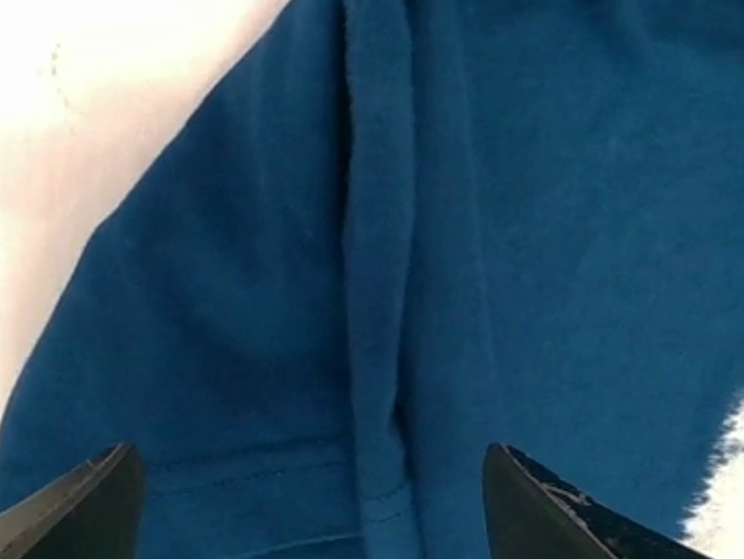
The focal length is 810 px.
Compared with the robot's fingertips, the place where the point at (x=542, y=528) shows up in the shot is lower.
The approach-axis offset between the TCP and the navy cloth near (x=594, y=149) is 6.7 cm.
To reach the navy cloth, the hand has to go right.
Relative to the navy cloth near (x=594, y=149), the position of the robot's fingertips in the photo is lower.
